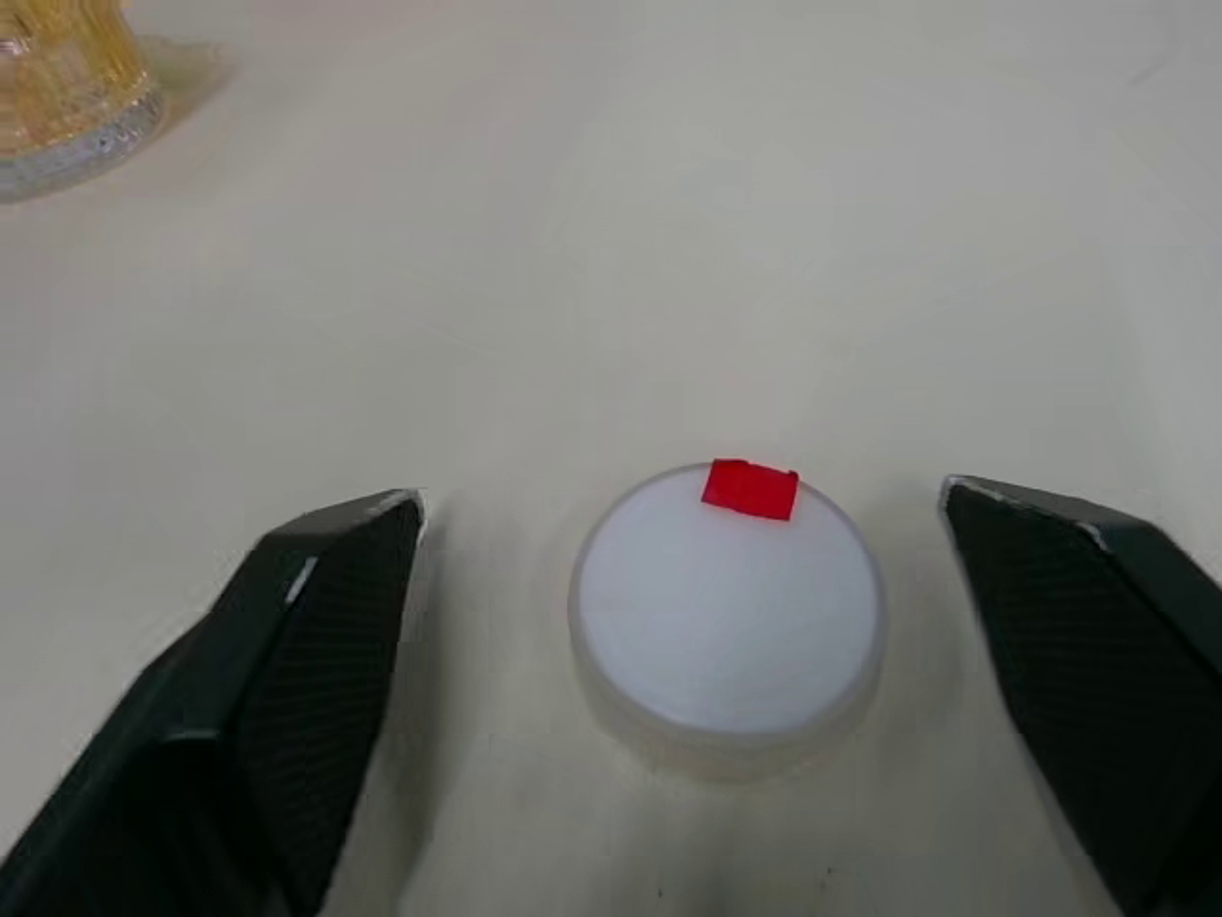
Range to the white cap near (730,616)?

8.5 cm

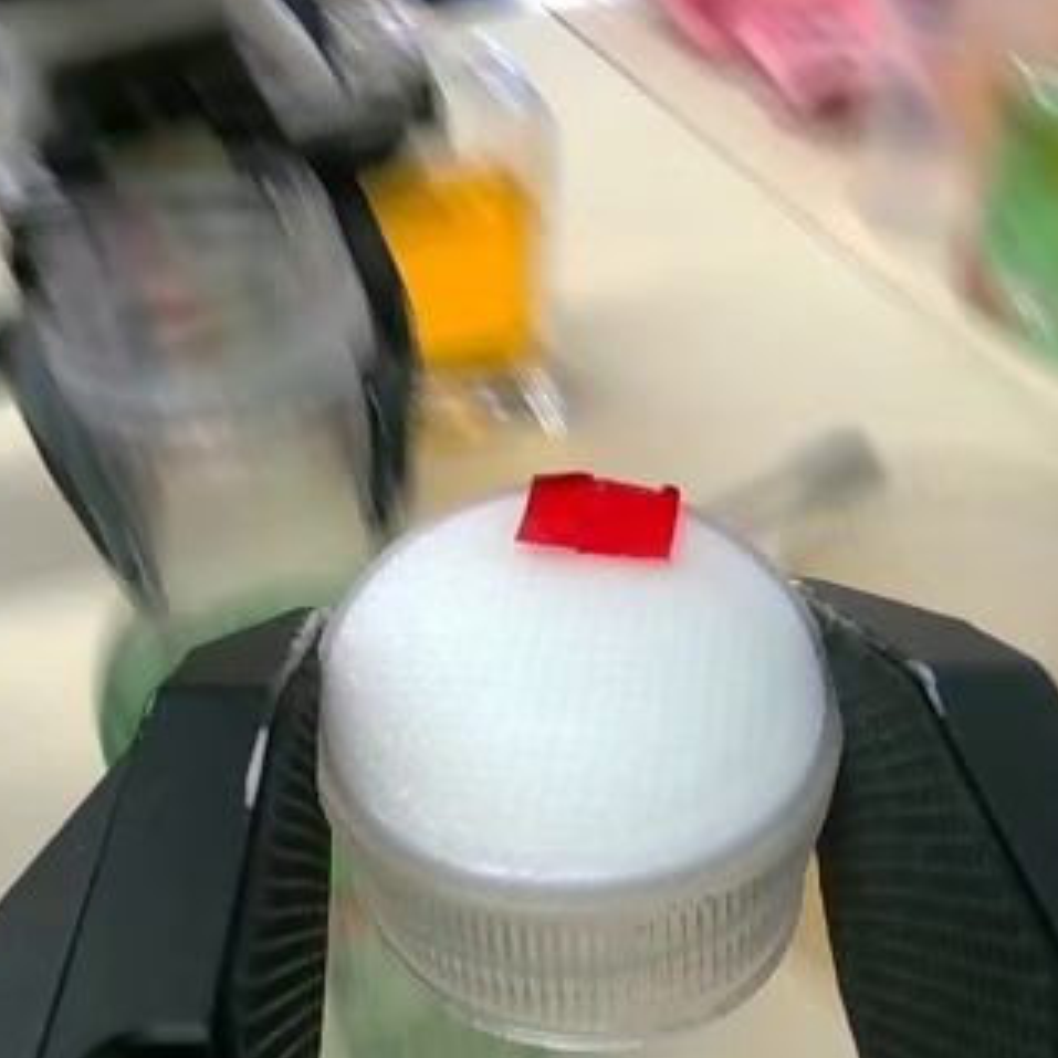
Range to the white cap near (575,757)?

8.4 cm

